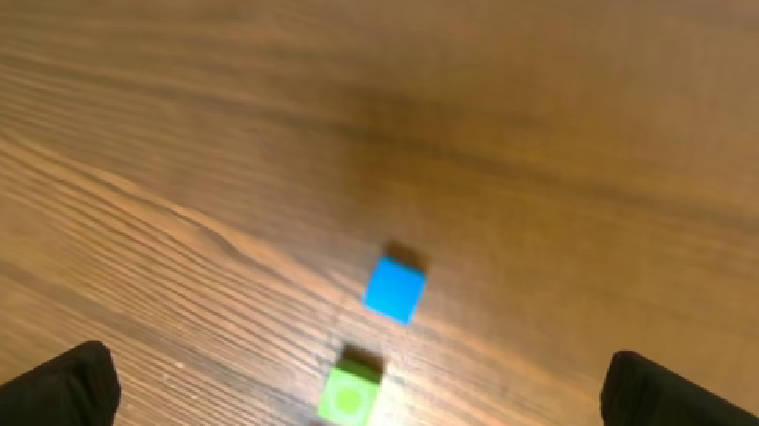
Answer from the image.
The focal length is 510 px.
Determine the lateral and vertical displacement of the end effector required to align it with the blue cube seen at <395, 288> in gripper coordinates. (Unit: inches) 0.7 in to the right / 3.3 in down.
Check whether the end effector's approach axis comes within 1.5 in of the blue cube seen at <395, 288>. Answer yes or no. No.
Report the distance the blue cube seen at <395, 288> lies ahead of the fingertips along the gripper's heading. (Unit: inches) Around 5.5 in.
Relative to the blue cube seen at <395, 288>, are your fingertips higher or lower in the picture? Lower.
